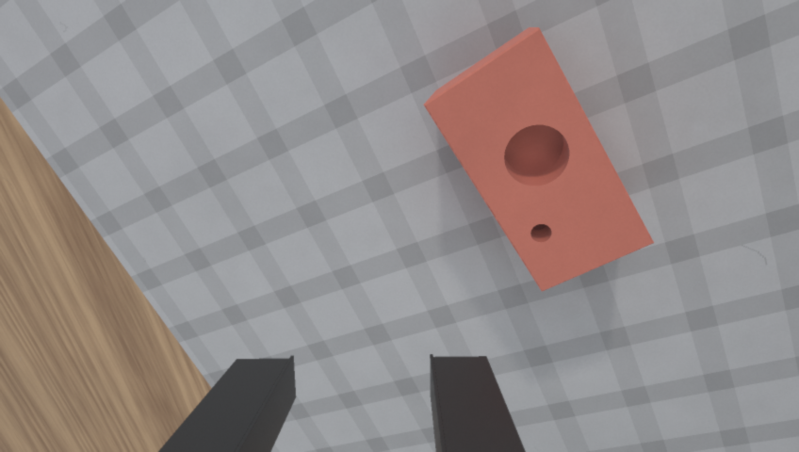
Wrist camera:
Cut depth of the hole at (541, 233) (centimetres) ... 1 centimetre
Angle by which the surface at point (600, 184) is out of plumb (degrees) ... 90 degrees
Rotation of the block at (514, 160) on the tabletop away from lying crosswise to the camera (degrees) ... 55 degrees
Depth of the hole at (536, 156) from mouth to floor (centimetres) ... 1 centimetre
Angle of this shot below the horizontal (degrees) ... 64 degrees
